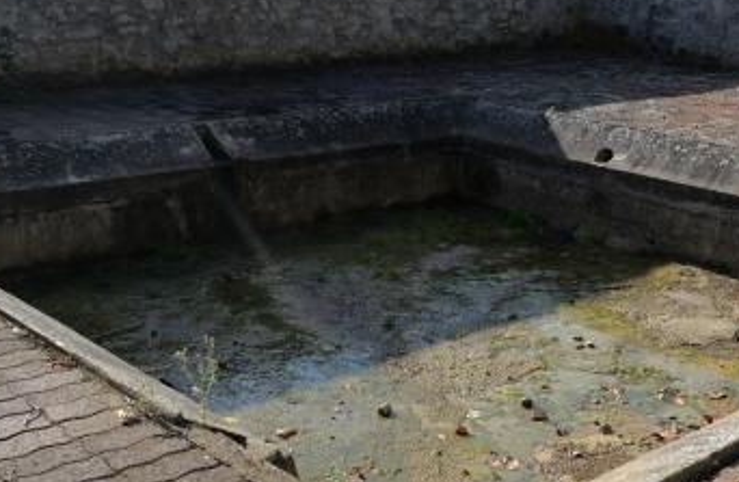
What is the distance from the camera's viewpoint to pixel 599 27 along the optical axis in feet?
51.1

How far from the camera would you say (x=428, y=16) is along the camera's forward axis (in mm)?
13879

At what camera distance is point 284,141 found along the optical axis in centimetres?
1007

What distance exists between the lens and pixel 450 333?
7.64 meters

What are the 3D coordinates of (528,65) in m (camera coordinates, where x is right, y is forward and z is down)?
(2.11, 13.87, -2.31)

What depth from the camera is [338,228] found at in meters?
10.4

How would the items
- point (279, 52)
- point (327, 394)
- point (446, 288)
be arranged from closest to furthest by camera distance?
point (327, 394) → point (446, 288) → point (279, 52)

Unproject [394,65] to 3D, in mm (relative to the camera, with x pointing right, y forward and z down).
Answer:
(329, 13427, -2208)

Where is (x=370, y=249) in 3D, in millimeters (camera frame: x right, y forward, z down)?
(16, 9738, 84)

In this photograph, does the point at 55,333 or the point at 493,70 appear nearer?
the point at 55,333

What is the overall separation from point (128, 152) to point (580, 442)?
5.00m

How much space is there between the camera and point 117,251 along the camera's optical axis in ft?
30.4

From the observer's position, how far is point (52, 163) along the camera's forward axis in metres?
8.81

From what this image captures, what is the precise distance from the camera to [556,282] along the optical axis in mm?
8987

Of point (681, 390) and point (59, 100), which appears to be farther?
point (59, 100)

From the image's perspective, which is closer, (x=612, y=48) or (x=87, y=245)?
(x=87, y=245)

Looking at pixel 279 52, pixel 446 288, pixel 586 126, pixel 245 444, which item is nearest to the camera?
pixel 245 444

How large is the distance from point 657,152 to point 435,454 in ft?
16.4

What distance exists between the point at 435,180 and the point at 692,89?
3.62 metres

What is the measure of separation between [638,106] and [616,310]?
3.79 metres

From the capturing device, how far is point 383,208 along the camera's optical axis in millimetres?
11022

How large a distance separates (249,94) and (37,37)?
84.1 inches

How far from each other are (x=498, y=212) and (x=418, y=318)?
11.3ft
